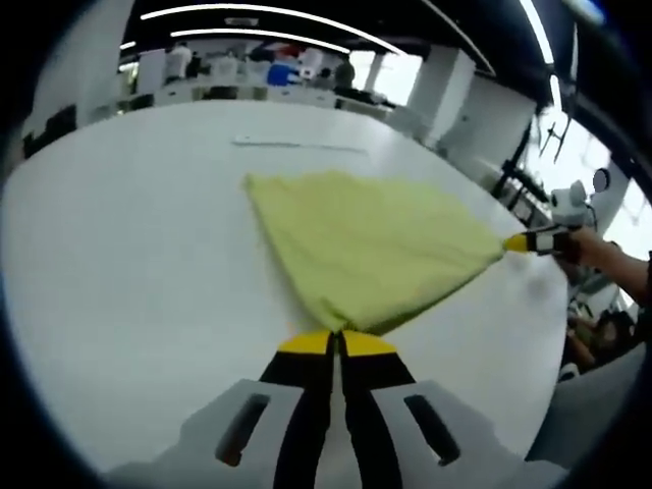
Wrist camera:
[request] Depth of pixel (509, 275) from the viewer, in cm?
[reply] Around 24.7 cm.
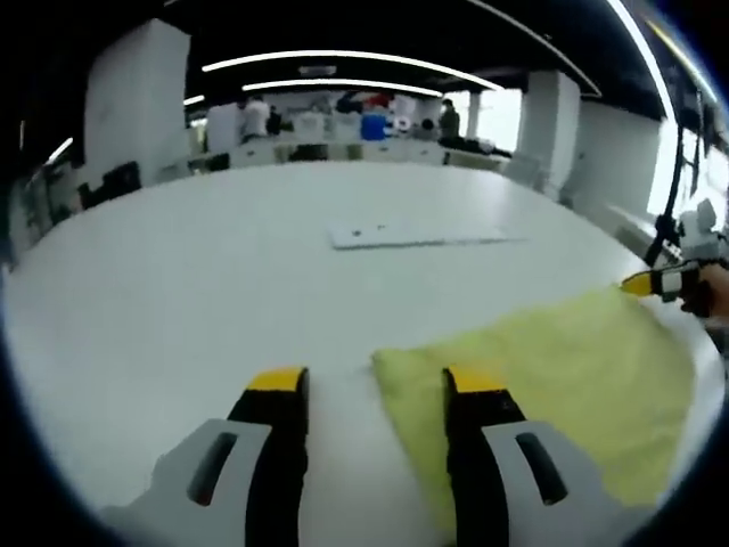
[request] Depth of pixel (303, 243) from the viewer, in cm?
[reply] Around 25.0 cm.
